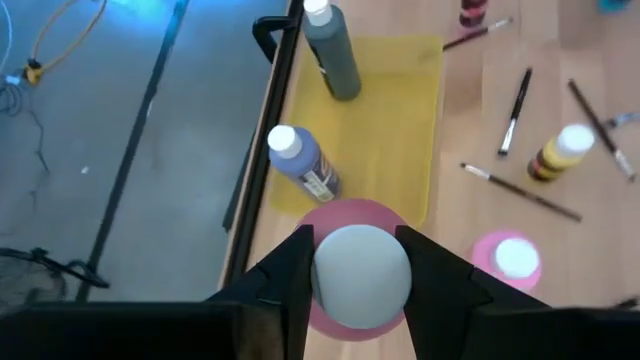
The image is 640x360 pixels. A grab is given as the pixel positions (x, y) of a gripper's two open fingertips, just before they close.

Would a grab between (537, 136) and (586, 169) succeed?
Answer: Yes

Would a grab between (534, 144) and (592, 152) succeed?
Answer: Yes

